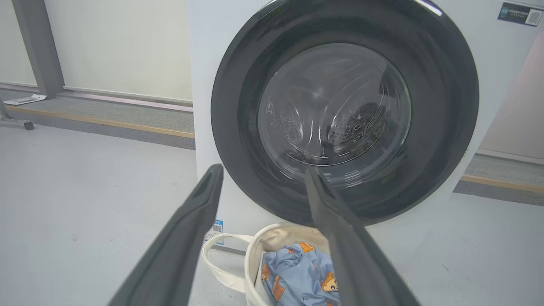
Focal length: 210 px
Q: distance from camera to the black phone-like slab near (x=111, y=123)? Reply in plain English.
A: The camera can't see the black phone-like slab from here.
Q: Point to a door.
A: (x=344, y=111)
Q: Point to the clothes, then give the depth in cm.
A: (x=297, y=276), 41.1 cm
